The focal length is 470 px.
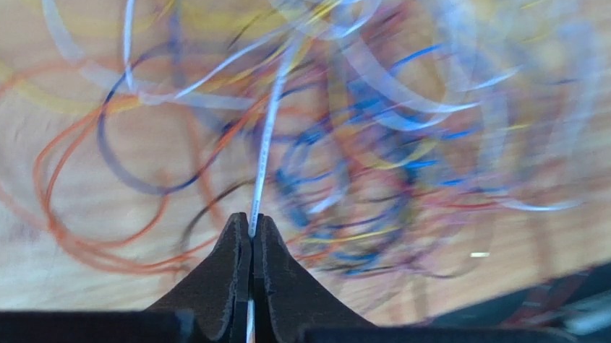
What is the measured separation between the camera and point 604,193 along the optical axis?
1.303 feet

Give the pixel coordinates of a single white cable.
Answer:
(269, 121)

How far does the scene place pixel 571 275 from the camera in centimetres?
38.9

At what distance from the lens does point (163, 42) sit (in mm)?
261

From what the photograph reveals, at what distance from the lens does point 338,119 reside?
0.303 m

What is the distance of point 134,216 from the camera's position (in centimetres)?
25.9

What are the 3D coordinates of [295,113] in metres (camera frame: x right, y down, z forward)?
(-0.007, -0.036, 0.292)

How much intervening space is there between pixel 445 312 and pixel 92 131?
10.45 inches

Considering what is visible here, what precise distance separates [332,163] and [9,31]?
0.199m

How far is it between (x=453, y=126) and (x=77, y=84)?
0.245 metres

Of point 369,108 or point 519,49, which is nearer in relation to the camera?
point 369,108

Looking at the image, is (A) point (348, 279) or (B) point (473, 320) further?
(B) point (473, 320)

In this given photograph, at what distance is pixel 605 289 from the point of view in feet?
1.349

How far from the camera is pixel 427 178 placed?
329 millimetres

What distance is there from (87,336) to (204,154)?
0.247 metres

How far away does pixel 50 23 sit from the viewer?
0.237 m

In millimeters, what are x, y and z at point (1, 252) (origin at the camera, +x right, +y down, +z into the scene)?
(-161, 43, 232)

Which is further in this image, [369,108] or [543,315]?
[543,315]
